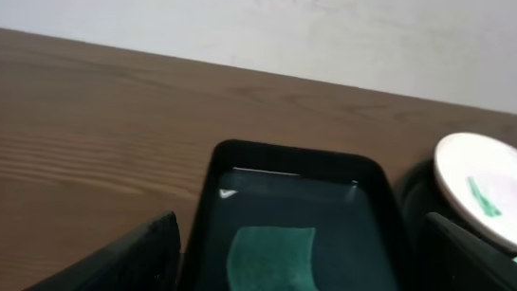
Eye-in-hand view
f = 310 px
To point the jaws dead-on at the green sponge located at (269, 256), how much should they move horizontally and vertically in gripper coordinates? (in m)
left 0.023, down 0.128
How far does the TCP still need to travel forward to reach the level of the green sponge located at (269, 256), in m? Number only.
0.098
